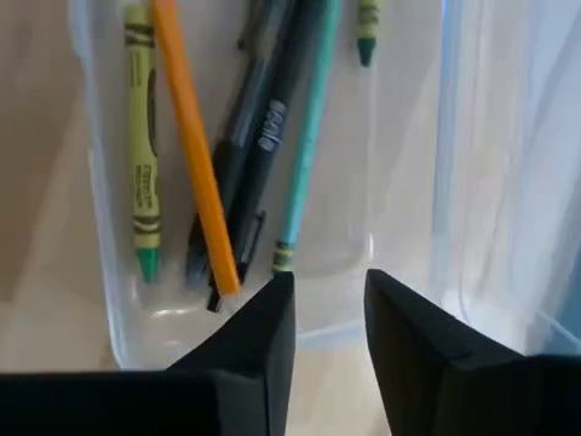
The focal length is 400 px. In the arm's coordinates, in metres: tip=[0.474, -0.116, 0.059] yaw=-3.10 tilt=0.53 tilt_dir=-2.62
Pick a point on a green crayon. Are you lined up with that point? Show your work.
Green crayon: pixel (141, 159)
Going straight down, the gripper lands at: (254, 250)
Error right in the image ≈ -0.042 m
Error up in the image ≈ 0.036 m
Image right, in the arm's axes = (cos(yaw), sin(yaw)) = (cos(-3.10), sin(-3.10)) = (-0.999, -0.042)
Image up, in the arm's axes = (-sin(yaw), cos(yaw)) = (0.042, -0.999)
Move = error right × image right + error up × image up = -0.042 × (-0.999, -0.042) + 0.036 × (0.042, -0.999) = (0.043, -0.034) m
New position = tip + move = (0.474, -0.116) + (0.043, -0.034) = (0.517, -0.150) m
Distance to move = √(0.043² + (-0.034)²) = 0.055 m
Lined up (within 0.02 m)? 0.055 ≥ 0.02, so no
